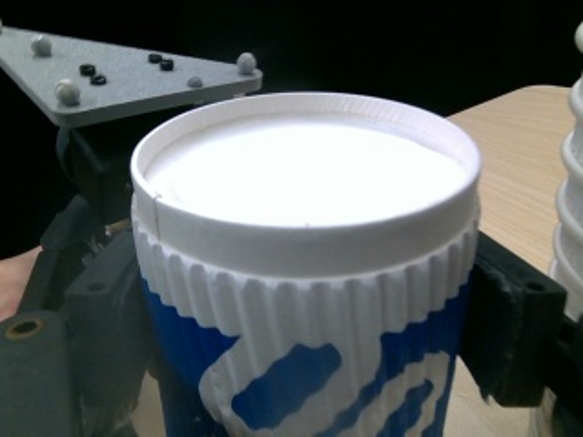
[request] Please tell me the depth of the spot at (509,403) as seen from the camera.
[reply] 3.1 inches
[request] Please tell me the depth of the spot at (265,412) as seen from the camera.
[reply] 2.5 inches
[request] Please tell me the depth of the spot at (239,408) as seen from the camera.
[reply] 2.5 inches
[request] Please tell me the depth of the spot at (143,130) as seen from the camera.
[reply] 4.7 inches
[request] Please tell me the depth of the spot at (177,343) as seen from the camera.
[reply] 2.6 inches
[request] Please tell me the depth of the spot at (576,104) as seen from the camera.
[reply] 4.0 inches
